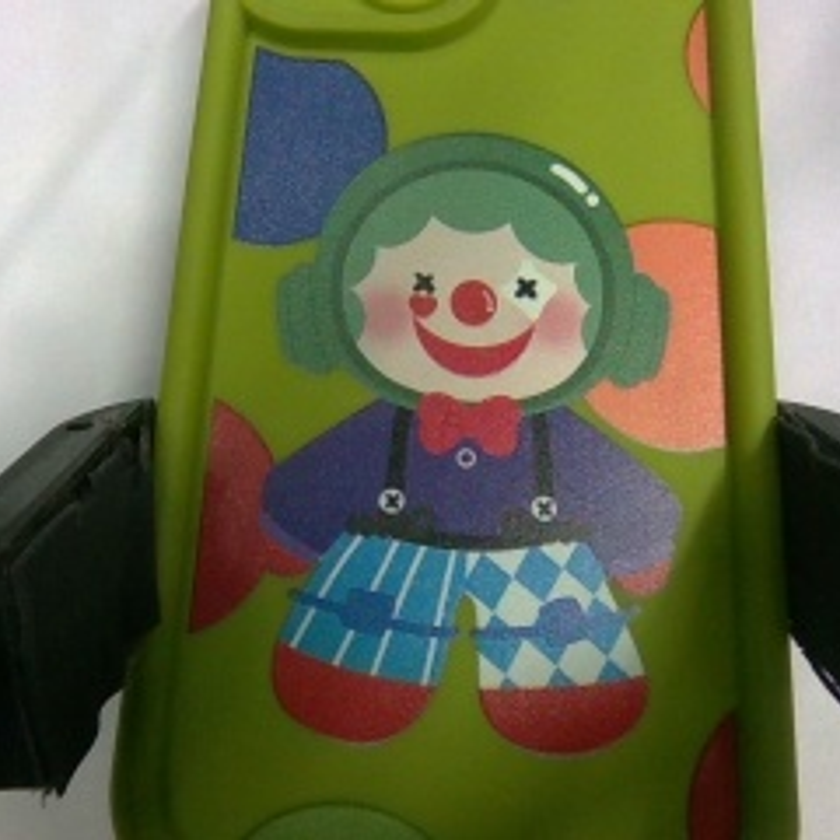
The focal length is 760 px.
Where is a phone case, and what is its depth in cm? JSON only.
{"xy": [463, 656], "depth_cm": 8.3}
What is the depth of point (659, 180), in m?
0.09
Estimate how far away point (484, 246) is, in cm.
9.3
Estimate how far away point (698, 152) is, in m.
0.10
